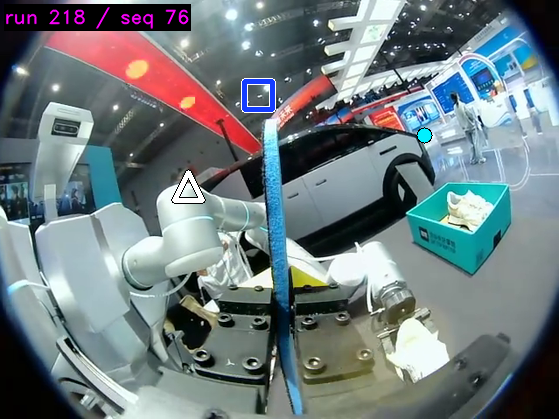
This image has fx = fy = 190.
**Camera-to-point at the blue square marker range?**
6.14 meters

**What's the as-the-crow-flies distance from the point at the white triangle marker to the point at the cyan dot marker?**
7.44 meters

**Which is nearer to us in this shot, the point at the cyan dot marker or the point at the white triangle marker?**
The point at the white triangle marker

